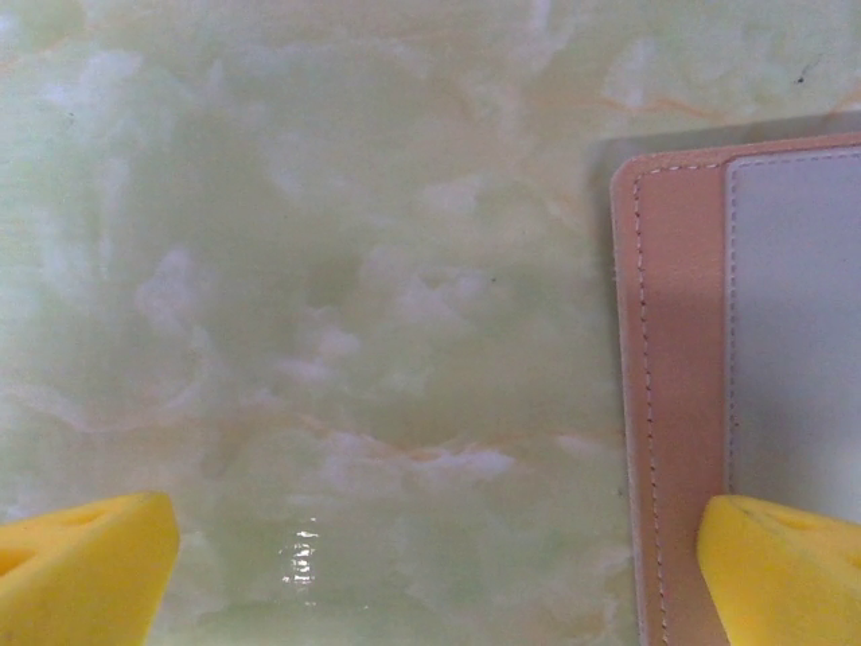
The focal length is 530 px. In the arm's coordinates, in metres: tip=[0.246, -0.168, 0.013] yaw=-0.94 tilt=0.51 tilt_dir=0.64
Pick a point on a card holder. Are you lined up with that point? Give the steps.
Card holder: pixel (740, 236)
Going straight down, the gripper lands at: (436, 483)
Error right in the picture ≈ 0.053 m
Error up in the picture ≈ 0.045 m
Picture right, in the arm's axes = (cos(yaw), sin(yaw)) = (cos(-0.94), sin(-0.94)) = (0.590, -0.808)
Picture up, in the arm's axes = (-sin(yaw), cos(yaw)) = (0.808, 0.590)
Move = error right * picture right + error up * picture up = 0.053 * (0.590, -0.808) + 0.045 * (0.808, 0.590) = (0.068, -0.016) m
New position = tip + move = (0.246, -0.168) + (0.068, -0.016) = (0.314, -0.184) m
Length of the move = sqrt(0.068^2 + (-0.016)^2) = 0.070 m
Lined up (within 0.02 m)? 0.070 >= 0.02, so no
